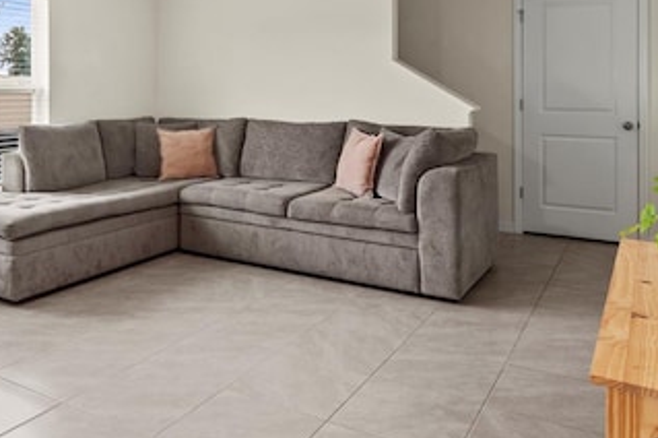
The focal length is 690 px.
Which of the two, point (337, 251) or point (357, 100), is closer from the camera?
point (337, 251)

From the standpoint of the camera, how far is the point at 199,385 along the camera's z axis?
268 centimetres

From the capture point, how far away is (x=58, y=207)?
3.75 metres

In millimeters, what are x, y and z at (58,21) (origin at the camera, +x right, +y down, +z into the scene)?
(-2035, -1490, 4858)

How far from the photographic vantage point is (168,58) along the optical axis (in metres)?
5.97

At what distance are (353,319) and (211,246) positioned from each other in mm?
1473

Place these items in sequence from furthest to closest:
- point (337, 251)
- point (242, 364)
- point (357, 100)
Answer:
point (357, 100) > point (337, 251) > point (242, 364)

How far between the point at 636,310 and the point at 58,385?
6.40 feet

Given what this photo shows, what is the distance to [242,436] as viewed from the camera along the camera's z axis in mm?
2311

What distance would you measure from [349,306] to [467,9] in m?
3.22

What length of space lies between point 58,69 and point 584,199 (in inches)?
164

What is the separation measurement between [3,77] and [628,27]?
456cm

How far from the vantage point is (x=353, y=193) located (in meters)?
4.54

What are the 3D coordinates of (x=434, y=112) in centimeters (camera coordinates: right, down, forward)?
(71, -76, 503)

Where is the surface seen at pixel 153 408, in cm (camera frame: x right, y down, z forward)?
(-64, 68, 245)

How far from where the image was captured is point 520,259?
507cm

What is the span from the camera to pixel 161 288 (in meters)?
3.95

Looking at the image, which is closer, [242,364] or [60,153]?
[242,364]

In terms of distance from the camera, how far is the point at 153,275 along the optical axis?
4.21 metres

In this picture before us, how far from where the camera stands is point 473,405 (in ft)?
8.78

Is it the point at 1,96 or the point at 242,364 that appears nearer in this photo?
the point at 242,364

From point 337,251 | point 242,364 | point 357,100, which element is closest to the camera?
point 242,364

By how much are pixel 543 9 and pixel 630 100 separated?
36.7 inches
